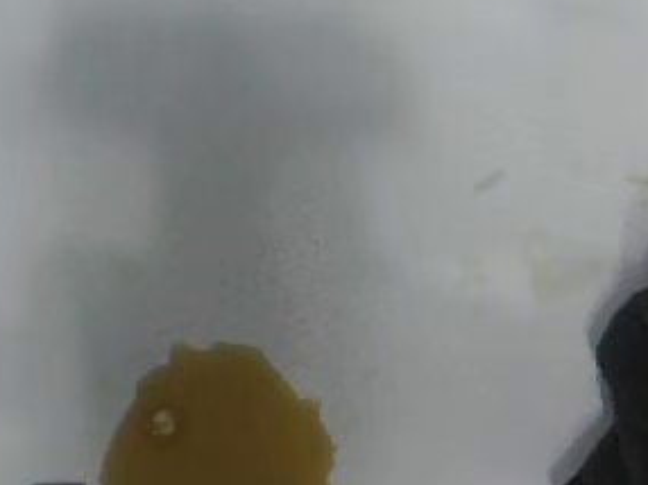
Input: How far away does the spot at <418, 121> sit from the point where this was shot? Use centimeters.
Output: 27.9
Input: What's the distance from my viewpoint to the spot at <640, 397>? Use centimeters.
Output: 23.5
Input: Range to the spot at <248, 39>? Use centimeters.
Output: 30.0
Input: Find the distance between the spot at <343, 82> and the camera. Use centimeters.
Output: 28.8
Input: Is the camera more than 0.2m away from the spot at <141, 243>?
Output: Yes.
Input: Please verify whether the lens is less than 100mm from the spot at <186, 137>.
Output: No.
